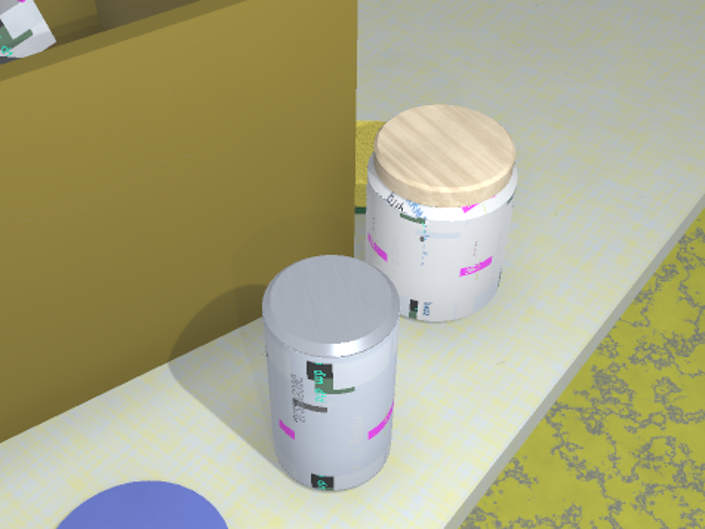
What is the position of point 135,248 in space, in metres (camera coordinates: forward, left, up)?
(0.496, 0.116, 0.009)

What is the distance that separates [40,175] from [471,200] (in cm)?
23.1

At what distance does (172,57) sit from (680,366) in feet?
4.203

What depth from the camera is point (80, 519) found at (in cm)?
48.7

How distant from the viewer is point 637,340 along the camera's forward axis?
156.7 cm

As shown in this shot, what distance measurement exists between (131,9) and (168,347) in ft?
1.078

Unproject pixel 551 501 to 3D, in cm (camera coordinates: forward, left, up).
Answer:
(134.6, -28.8, -34.3)

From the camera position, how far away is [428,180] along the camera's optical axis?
0.521m

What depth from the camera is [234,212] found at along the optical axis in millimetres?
524

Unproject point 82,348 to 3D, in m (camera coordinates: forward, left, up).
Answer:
(0.518, 0.152, -0.047)

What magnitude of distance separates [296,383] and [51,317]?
0.477 ft

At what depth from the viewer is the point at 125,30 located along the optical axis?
1.391ft

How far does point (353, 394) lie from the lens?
0.444 metres

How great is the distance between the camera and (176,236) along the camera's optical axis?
1.670 feet

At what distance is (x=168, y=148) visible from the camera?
469 millimetres

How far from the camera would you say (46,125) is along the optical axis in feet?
1.378

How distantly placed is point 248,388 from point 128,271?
0.105 m

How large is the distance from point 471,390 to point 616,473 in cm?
91.6
